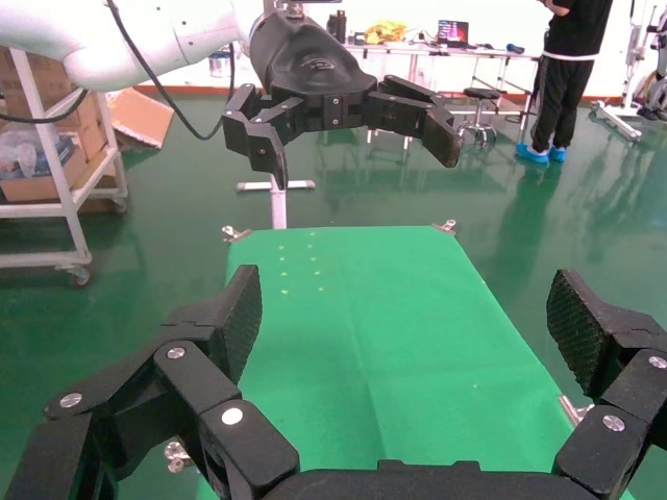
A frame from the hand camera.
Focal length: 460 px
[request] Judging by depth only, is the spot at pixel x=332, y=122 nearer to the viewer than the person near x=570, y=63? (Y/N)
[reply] Y.
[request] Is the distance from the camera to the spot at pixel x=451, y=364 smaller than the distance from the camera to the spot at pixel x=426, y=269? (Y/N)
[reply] Y.
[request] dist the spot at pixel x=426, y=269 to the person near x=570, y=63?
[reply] Roughly 282 cm.
